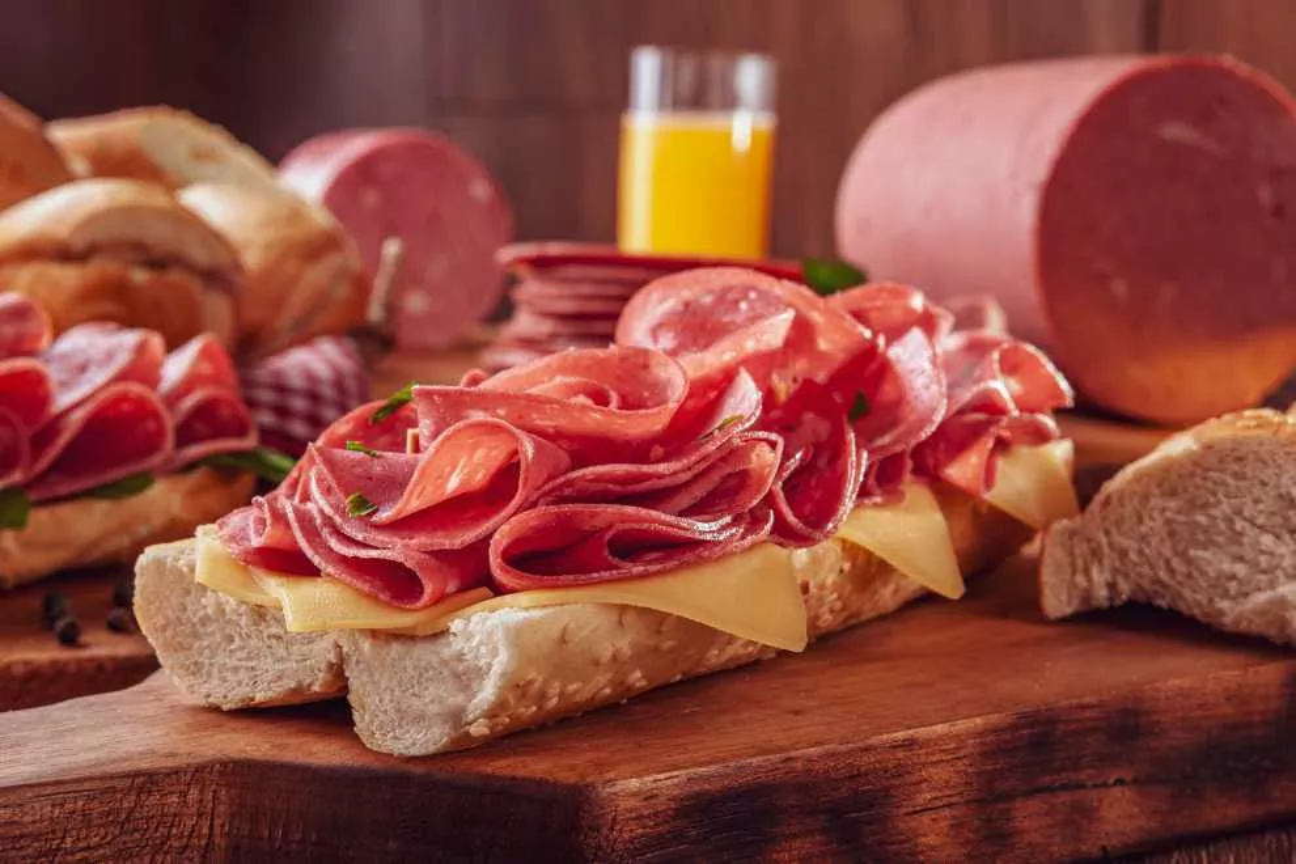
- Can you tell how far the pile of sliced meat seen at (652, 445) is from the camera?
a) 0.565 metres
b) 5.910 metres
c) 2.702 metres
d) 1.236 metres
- a)
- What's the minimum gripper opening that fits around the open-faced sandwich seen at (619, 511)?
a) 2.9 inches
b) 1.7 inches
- a)
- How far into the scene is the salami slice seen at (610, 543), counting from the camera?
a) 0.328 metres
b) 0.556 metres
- b)
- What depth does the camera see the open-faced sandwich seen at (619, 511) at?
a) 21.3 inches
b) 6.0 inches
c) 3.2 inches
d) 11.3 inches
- a)
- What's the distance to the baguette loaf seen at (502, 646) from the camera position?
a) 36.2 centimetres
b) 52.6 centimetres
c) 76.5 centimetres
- b)
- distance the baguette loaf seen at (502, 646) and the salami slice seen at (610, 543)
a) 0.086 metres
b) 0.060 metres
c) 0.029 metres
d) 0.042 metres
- d)
